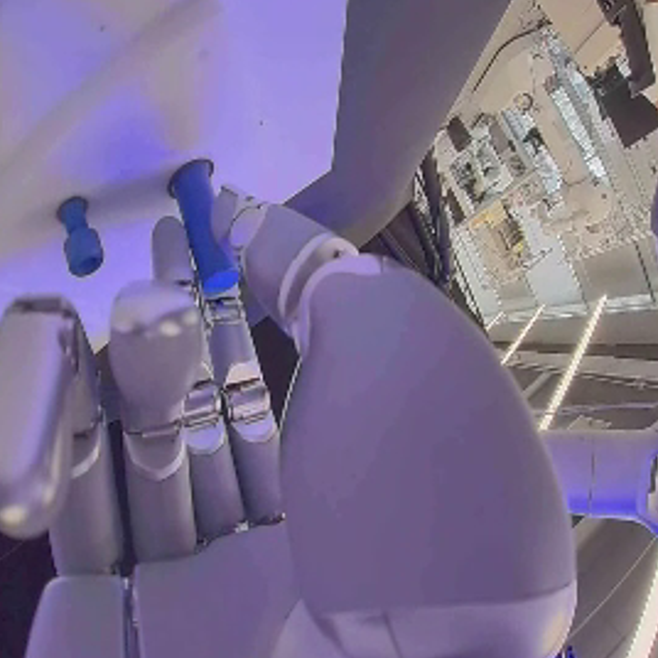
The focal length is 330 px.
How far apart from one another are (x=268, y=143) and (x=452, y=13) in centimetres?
12.6

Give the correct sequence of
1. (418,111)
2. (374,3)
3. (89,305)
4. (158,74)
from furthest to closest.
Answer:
(418,111) > (89,305) > (374,3) > (158,74)

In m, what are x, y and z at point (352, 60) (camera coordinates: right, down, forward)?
(0.013, -0.105, 0.141)

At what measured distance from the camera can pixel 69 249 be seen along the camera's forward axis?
0.279 ft

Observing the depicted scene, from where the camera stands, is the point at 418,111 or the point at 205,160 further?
the point at 418,111

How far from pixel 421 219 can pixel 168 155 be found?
0.69 m

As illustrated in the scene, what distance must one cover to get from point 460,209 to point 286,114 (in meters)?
3.53

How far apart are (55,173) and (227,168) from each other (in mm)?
84

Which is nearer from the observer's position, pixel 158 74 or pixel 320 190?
pixel 158 74

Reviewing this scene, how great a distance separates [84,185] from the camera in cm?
9.1

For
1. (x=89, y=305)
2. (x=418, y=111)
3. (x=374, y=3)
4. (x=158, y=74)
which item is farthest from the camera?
(x=418, y=111)

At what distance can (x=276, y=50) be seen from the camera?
0.350 ft

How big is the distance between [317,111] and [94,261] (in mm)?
126

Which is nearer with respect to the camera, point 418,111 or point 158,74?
point 158,74

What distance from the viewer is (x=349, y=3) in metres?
0.11

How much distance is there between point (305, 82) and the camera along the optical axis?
13.5 centimetres

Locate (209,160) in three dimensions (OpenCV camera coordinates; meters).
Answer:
(-0.052, -0.060, 0.133)

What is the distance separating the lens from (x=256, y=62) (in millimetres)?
106

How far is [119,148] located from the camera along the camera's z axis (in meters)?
0.09

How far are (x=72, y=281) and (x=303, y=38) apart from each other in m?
0.14

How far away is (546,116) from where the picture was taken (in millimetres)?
2018

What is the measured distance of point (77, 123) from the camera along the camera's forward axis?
0.234ft

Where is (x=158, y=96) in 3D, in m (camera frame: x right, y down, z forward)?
(-0.054, -0.060, 0.087)
